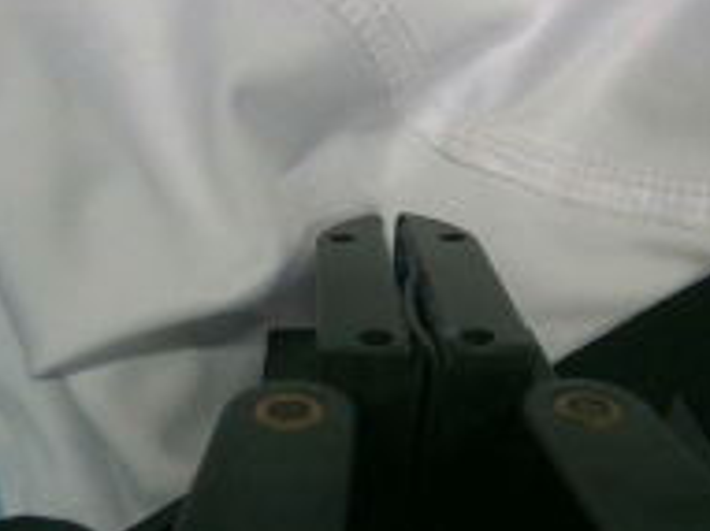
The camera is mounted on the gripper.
### Quick sanity check: the surface at <592, 157> more than 0.06 m out from the camera? Answer in JSON.
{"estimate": true}

### Quick sanity check: the surface at <533, 388> more than 0.2 m out from the camera? Answer in JSON.
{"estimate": false}

### Quick sanity check: the surface at <299, 484> more than 0.05 m out from the camera? Answer in JSON.
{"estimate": true}

### Quick sanity check: the surface at <574, 105> more than 0.2 m out from the camera? Answer in JSON.
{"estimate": false}

### Quick sanity check: the surface at <659, 105> more than 0.06 m out from the camera? Answer in JSON.
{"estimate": true}

